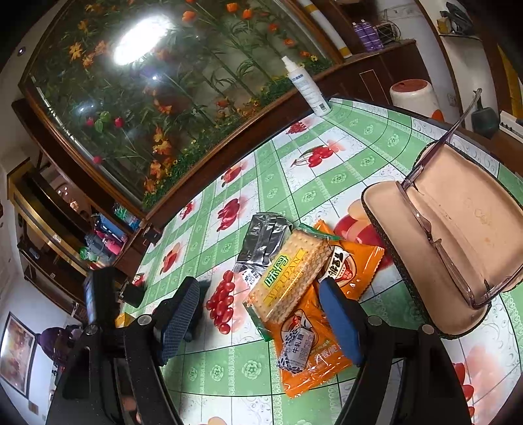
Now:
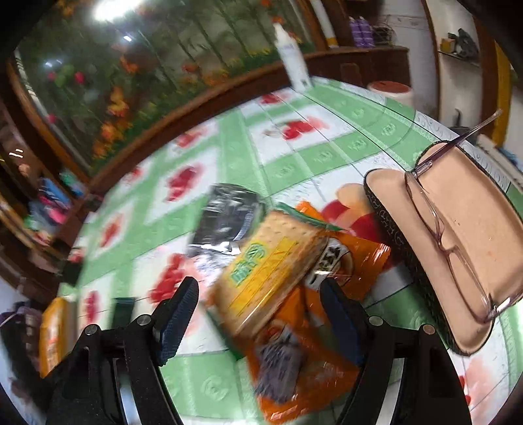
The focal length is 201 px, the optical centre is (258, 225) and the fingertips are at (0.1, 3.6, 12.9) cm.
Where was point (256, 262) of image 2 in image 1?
[280, 269]
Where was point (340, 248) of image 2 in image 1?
[342, 253]
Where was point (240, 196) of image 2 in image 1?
[274, 222]
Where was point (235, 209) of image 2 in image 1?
[270, 232]
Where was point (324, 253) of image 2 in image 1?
[332, 258]
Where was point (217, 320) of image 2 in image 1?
[254, 313]
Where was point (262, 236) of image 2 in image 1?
[286, 250]
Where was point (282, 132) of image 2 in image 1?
[307, 159]
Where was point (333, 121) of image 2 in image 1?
[348, 142]
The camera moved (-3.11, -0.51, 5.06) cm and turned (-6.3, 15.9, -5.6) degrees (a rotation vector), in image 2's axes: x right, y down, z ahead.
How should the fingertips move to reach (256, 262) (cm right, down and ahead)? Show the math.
Match in image 1: (280, 269)
Lens distortion: small
With the camera's turn undone = (280, 269) rotated by (6.3, -15.9, 5.6) degrees = (221, 246)
Shift in x = 221 − 256 = -35 px
Pixels from centre = 221 − 258 = -37 px
Depth = (focal length × move right − pixels from centre × move ahead) / shift = (201 × (-3.11) − (-37) × 5.06) / (-35) = (-625.11 − (-187.22)) / (-35) = -437.89 / (-35) = 12.5 cm
Right of the camera = (x − centre x) × depth / focal length = (256 − 258) × 12.5 / 201 = -0.1 cm
Down from the camera = (y − centre y) × depth / focal length = (262 − 225) × 12.5 / 201 = 2.3 cm
Offset = (right, down, depth) − fingertips = (-0.1, 2.3, 12.5) − (0.1, 3.6, 12.9) = (-0.2, -1.3, -0.4) cm
Would closing now pinch that exact spot? maybe
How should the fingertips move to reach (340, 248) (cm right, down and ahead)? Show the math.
Match in image 1: (342, 253)
Lens distortion: small
With the camera's turn undone = (342, 253) rotated by (6.3, -15.9, 5.6) degrees = (280, 234)
Shift in x = 280 − 340 = -60 px
Pixels from centre = 280 − 258 = 22 px
Depth = (focal length × move right − pixels from centre × move ahead) / shift = (201 × (-3.11) − 22 × 5.06) / (-60) = (-625.11 − 111.32) / (-60) = -736.43 / (-60) = 12.3 cm
Right of the camera ≈ 5.3 cm
Down from the camera ≈ 1.5 cm
Offset = (right, down, depth) − fingertips = (5.3, 1.5, 12.3) − (0.1, 3.6, 12.9) = (5.2, -2.1, -0.6) cm
Would closing now pinch that exact spot? no
